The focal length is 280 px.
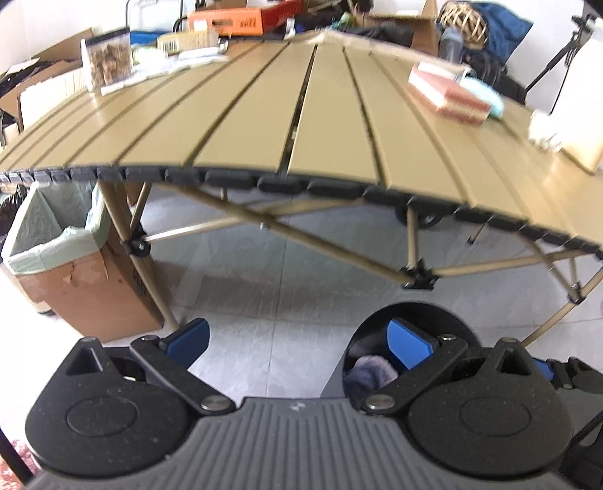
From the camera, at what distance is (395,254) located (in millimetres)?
793

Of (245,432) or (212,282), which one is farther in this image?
(212,282)

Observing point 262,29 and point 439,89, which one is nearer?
point 439,89

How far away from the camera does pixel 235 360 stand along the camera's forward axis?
0.57 m

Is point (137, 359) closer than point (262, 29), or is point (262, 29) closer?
point (137, 359)

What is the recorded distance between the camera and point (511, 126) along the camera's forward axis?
0.31 metres

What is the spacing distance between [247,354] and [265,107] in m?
0.51

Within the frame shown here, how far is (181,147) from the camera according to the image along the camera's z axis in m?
0.17

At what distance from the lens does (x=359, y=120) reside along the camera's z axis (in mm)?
219

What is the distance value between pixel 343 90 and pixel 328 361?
1.711 ft

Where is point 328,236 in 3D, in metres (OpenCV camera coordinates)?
(0.085, -0.044, 0.819)

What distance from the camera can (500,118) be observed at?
0.32m

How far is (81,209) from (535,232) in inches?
29.32

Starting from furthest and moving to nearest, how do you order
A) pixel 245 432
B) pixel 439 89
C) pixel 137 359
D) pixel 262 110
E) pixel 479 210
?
pixel 439 89 > pixel 262 110 > pixel 479 210 > pixel 137 359 > pixel 245 432

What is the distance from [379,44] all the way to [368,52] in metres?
0.05

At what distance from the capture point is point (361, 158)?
0.577ft

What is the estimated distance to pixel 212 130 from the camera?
0.19 metres

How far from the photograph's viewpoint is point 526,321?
65.6cm

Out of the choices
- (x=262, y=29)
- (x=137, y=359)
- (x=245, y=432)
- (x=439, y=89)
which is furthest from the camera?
(x=262, y=29)

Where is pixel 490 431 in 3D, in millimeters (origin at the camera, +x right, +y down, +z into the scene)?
(42, 39, 41)

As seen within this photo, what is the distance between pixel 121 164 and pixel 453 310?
2.579ft

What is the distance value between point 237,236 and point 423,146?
65.6 cm

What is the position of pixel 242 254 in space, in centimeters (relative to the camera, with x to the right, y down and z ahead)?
(-15.6, 0.8, 75.5)
